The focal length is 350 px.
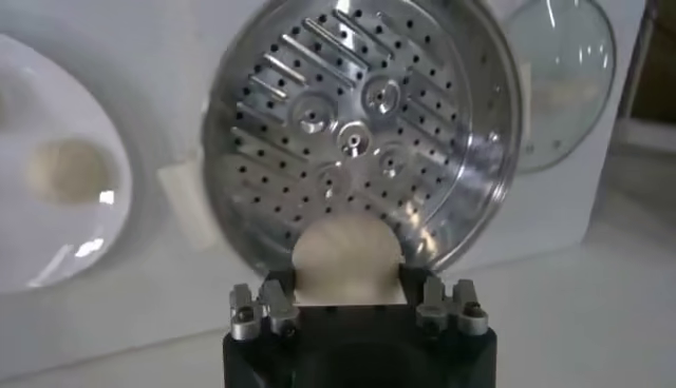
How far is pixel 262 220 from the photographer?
1.223 ft

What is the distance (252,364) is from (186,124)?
0.399 metres

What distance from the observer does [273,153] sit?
13.81 inches

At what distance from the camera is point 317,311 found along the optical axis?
16.7cm

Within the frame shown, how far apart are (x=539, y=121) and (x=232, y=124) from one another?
530 millimetres

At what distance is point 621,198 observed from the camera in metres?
0.864

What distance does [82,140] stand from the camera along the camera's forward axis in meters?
0.416

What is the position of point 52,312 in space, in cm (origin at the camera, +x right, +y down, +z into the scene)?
(-41.1, 16.1, 49.1)

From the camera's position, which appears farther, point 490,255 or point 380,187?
point 490,255

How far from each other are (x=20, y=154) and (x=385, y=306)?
1.577ft

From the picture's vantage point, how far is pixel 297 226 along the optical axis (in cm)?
38.7

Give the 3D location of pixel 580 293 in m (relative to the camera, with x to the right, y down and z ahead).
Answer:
(0.417, 0.163, 0.599)

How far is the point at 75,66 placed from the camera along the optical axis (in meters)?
0.398

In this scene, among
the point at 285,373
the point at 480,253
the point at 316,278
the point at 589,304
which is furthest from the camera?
the point at 480,253

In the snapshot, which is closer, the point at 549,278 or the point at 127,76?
the point at 127,76

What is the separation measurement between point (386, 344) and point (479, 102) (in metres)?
0.314

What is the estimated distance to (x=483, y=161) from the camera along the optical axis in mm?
384

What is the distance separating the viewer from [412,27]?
0.346 meters

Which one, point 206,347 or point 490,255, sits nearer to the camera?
point 206,347

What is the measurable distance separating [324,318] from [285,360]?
1.21 inches

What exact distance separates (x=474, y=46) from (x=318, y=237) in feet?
0.800

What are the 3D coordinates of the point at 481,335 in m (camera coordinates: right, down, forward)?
(0.061, 0.059, 0.151)

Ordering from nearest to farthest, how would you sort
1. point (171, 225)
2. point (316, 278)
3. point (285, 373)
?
point (285, 373), point (316, 278), point (171, 225)
